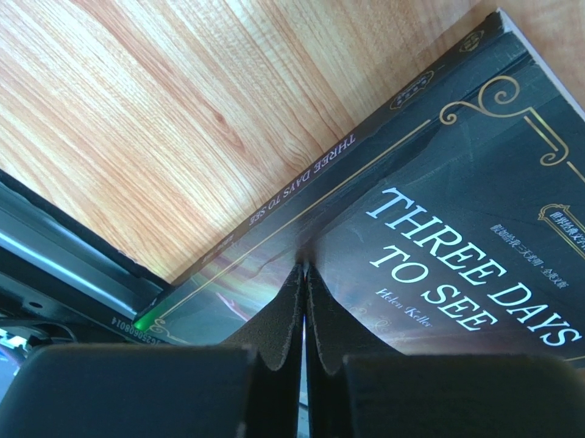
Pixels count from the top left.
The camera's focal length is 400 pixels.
Determine whether pixel (546,192) or pixel (407,362) is closer to the camera.
[A] pixel (546,192)
[B] pixel (407,362)
[B] pixel (407,362)

Looking at this photo, is pixel (429,348) or the dark brown book at (498,228) farther from where the picture was taken?
[A] the dark brown book at (498,228)
[B] pixel (429,348)
[B] pixel (429,348)

Tell me if pixel (322,239) is nearer to the camera than 0.2 meters.
[A] Yes
[B] No
[A] Yes

Range to pixel (178,75)?
[A] 0.295 meters
[B] 0.105 meters
[C] 0.148 meters
[D] 0.209 meters
[B] 0.105 meters

Say the depth of pixel (222,262).
[A] 0.318 meters
[B] 0.159 meters
[C] 0.079 meters
[B] 0.159 meters

Please determine how far apart pixel (178,75) and pixel (429,348) are.
[A] 0.312 meters
[B] 0.159 meters
[C] 0.041 meters
[D] 0.081 meters
[B] 0.159 meters

Distance of pixel (274,151) from the lens?
[A] 0.051 meters
[B] 0.033 meters
[C] 0.120 meters
[D] 0.078 meters
[C] 0.120 meters

